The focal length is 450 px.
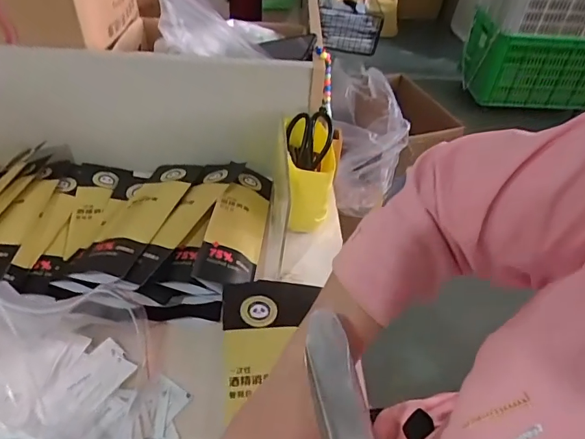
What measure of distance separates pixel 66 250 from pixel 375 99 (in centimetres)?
108.8

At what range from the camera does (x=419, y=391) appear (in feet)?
3.531

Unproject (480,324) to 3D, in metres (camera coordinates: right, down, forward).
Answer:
(0.446, 0.248, 1.050)

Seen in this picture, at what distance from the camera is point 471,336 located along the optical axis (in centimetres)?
105.8

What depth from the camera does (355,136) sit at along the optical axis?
1.206 metres

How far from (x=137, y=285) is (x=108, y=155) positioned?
1.055ft

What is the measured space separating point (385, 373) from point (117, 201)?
2.425ft

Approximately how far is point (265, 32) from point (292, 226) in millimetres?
339

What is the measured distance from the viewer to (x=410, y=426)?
420mm

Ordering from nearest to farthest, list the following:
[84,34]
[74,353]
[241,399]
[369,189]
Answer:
[241,399] < [74,353] < [84,34] < [369,189]

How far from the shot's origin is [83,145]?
2.392 feet

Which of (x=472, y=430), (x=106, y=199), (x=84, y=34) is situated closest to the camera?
(x=472, y=430)

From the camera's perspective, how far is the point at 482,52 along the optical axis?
78.62 inches

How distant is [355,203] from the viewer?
3.788 ft

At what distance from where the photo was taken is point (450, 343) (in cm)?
105.4

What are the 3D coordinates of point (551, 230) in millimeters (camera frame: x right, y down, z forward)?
(171, 7, 292)

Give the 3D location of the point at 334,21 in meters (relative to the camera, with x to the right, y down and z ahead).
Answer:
(0.089, -0.424, 0.956)

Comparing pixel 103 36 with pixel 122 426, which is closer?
pixel 122 426

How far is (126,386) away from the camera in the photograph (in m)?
0.478

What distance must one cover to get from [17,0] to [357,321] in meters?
0.584

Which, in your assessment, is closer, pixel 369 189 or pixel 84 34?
pixel 84 34

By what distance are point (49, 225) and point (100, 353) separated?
0.685 ft

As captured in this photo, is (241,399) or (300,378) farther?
(241,399)
